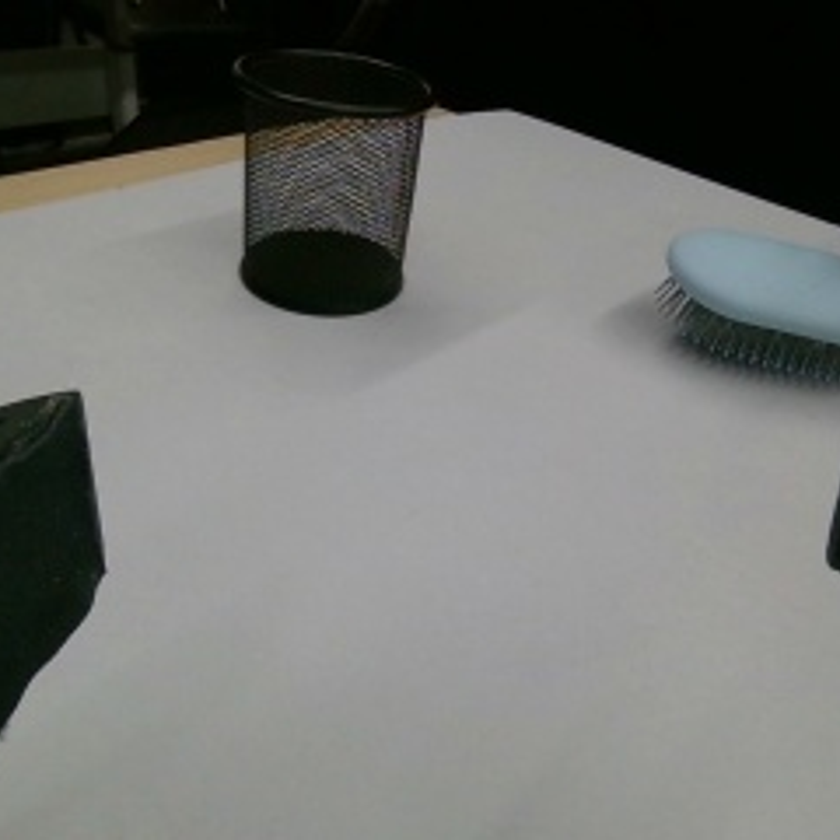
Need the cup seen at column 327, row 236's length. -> Around 12.6 cm long.
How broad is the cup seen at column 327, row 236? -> About 7.5 cm.
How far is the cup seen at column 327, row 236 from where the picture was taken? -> Looks like 33.7 cm.
